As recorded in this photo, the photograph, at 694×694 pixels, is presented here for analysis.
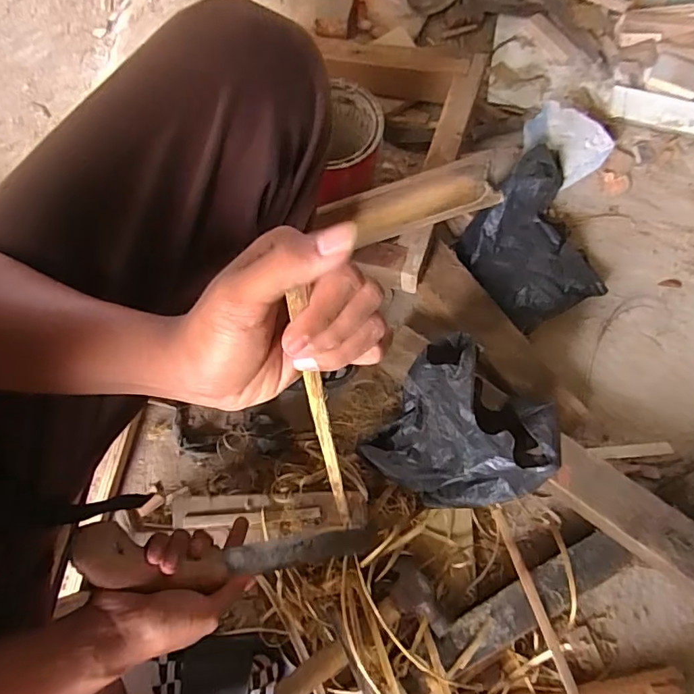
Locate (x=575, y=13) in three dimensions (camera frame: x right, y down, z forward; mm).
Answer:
(396, -578, 924)

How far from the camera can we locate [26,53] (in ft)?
3.136

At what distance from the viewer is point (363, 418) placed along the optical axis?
738 millimetres

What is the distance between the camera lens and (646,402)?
75.7cm

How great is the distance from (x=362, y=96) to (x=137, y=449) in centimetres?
59.6

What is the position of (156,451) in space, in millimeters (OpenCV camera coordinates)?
(-278, 152, 717)

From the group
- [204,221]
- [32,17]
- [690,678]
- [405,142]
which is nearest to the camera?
[204,221]

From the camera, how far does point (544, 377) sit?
2.305 ft

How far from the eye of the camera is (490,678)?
61.0cm

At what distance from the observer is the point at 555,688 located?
0.623 meters

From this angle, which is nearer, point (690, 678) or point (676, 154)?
point (690, 678)

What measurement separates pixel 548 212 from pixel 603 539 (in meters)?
0.494

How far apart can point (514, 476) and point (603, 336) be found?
0.346 m

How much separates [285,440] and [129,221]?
42.6 centimetres

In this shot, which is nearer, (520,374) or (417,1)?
(520,374)

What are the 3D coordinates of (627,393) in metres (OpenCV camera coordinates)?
(0.410, 0.070, 0.759)

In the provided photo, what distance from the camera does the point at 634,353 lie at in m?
0.779

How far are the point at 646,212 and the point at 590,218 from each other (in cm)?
9.1

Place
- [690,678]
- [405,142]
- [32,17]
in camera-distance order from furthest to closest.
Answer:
[32,17]
[405,142]
[690,678]

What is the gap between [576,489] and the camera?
63.6cm

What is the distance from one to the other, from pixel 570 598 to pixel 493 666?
0.126 m

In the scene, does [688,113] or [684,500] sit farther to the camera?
[688,113]

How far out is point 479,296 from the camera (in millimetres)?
741
